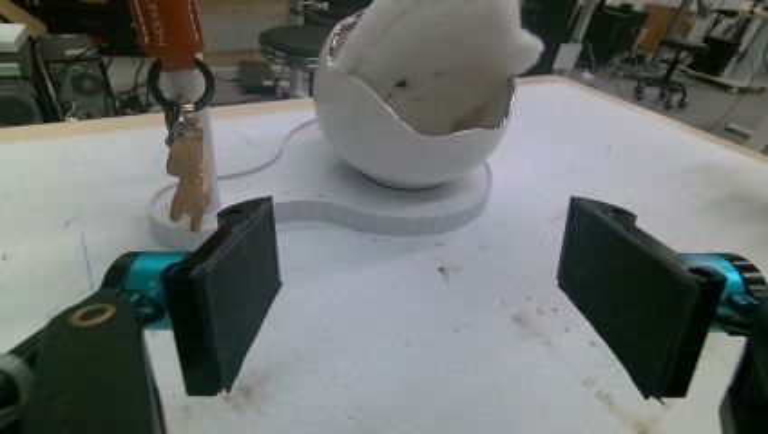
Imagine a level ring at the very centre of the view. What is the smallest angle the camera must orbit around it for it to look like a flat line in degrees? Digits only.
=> 35
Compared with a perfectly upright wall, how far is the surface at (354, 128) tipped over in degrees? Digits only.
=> 9
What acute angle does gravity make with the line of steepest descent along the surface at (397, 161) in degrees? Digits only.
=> 23
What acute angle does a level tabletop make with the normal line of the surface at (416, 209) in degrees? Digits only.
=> 87
